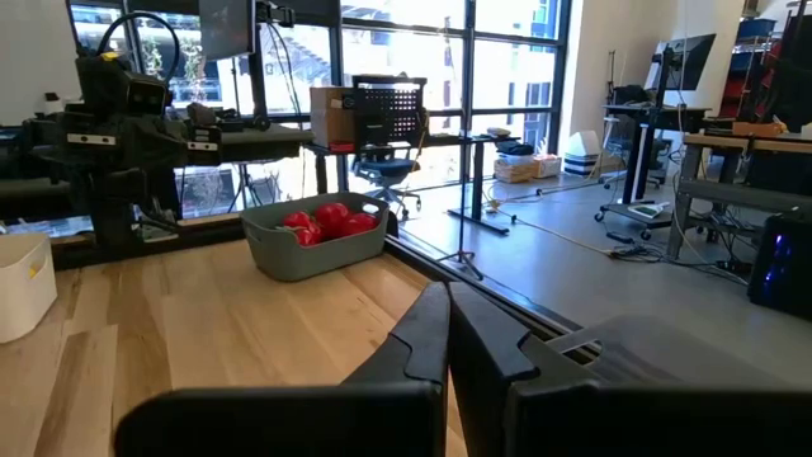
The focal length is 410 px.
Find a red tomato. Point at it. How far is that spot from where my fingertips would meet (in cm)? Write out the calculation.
Where the fingertips would meet: pixel (453, 300), depth ≈ 10.9 cm
Red tomato: pixel (362, 221), depth ≈ 61.6 cm
Forward = object depth - fingertip depth = 61.6 - 10.9 = 50.7 cm
Right of the fingertips ≈ -8.7 cm
Down from the fingertips ≈ -3.2 cm
Total distance = sqrt(forward^2 + right^2 + down^2) = sqrt(50.7^2 + (-8.7)^2 + (-3.2)^2) = 51.5 cm
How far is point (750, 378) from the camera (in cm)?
26.7
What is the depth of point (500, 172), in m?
4.975
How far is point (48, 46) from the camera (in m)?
2.227
